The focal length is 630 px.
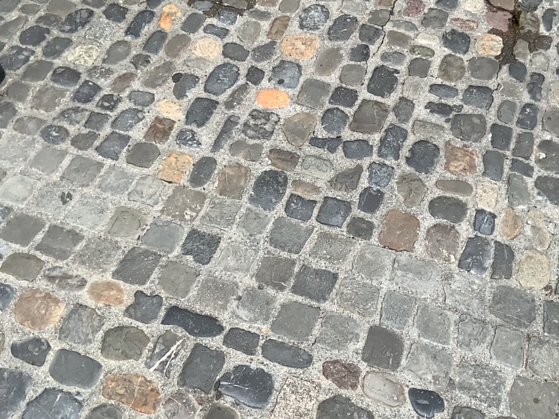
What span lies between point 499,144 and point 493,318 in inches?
21.5

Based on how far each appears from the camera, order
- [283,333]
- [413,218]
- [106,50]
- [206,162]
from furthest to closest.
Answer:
[106,50]
[206,162]
[413,218]
[283,333]

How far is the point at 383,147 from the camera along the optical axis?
179 cm

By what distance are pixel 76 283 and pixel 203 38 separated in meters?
0.93

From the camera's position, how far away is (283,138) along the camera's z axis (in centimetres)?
182

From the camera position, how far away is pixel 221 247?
163cm

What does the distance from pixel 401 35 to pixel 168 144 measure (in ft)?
2.80

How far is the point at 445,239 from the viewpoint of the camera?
1.62m

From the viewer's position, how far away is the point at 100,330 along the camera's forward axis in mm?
1500

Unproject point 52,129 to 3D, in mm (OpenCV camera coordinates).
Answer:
(-664, -234, 1874)

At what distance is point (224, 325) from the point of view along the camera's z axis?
4.94 ft

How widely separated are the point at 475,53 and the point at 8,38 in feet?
5.01

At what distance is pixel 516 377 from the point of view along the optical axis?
4.65ft

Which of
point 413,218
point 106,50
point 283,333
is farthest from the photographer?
point 106,50

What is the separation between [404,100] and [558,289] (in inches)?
27.9

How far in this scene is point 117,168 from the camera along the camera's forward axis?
179 cm

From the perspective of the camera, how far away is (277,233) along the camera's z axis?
1650mm

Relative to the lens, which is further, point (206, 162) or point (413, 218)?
point (206, 162)

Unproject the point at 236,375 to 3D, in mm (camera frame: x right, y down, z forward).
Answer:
(-97, 374, 1435)

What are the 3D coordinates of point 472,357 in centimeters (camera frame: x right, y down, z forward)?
(45, 34, 145)

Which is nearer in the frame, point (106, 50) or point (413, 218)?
point (413, 218)

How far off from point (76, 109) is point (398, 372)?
47.7 inches
